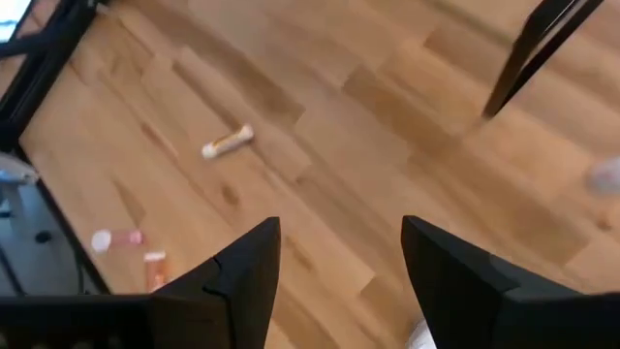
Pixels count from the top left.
Distance from the fingertips to the white cap at column 102, row 237: 16.8in.
